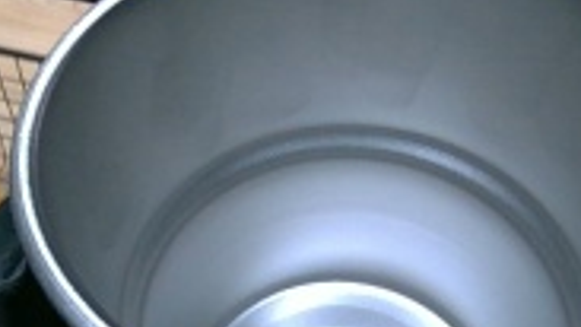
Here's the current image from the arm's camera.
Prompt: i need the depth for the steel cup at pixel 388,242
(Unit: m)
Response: Roughly 0.117 metres from the viewpoint.

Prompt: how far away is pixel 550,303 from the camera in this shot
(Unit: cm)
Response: Maybe 9.6 centimetres.

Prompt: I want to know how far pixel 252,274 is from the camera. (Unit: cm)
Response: Estimated at 11.6 centimetres.

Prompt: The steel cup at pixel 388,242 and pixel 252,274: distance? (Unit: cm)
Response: About 2.4 centimetres.

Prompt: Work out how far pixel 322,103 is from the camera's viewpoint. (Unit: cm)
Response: It's 10.4 centimetres away.

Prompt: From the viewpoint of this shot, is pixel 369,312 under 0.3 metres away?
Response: Yes

